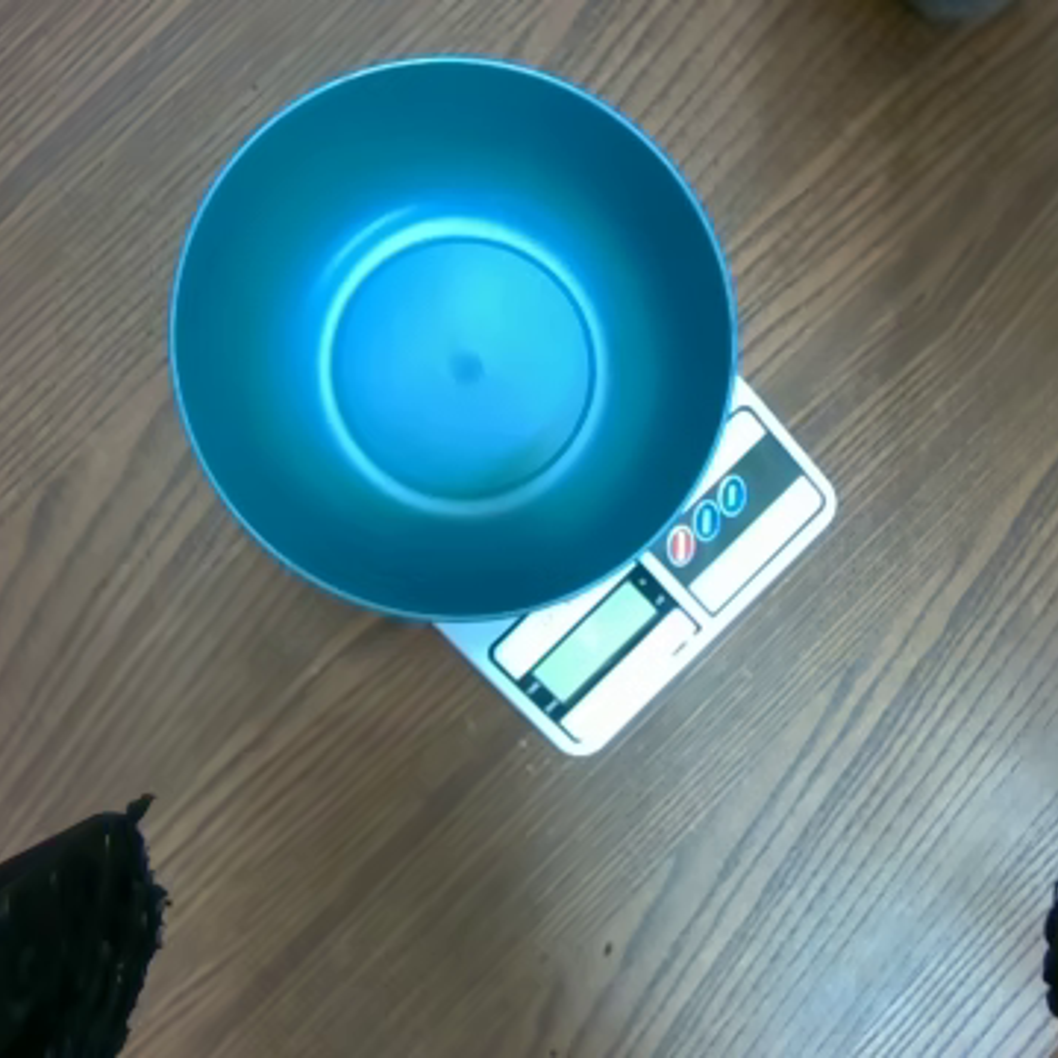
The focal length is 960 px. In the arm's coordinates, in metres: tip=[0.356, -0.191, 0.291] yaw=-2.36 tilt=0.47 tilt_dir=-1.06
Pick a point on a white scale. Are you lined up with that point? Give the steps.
White scale: pixel (577, 659)
Where the gripper would land: (520, 615)
Gap right in the image ≈ 0.022 m
Gap up in the image ≈ -0.018 m
Image right, in the arm's axes = (cos(yaw), sin(yaw)) = (cos(-2.36), sin(-2.36)) = (-0.710, -0.704)
Image up, in the arm's axes = (-sin(yaw), cos(yaw)) = (0.704, -0.710)
Move = gap right × image right + gap up × image up = 0.022 × (-0.710, -0.704) + (-0.018) × (0.704, -0.710) = (-0.028, -0.003) m
Target = tip + move = (0.356, -0.191) + (-0.028, -0.003) = (0.328, -0.194) m
Length of the move = √((-0.028)² + (-0.003)²) = 0.028 m
Lined up (within 0.02 m)? 0.028 ≥ 0.02, so no
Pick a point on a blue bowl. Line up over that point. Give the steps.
Blue bowl: pixel (454, 312)
Where the gripper would land: (520, 615)
Gap right in the image ≈ -0.026 m
Gap up in the image ≈ 0.110 m
Image right, in the arm's axes = (cos(yaw), sin(yaw)) = (cos(-2.36), sin(-2.36)) = (-0.710, -0.704)
Image up, in the arm's axes = (-sin(yaw), cos(yaw)) = (0.704, -0.710)
Move = gap right × image right + gap up × image up = -0.026 × (-0.710, -0.704) + 0.110 × (0.704, -0.710) = (0.096, -0.060) m
Target = tip + move = (0.356, -0.191) + (0.096, -0.060) = (0.452, -0.251) m
Length of the move = √(0.096² + (-0.060)²) = 0.113 m
Lined up before moving (within 0.02 m)? 0.113 ≥ 0.02, so no
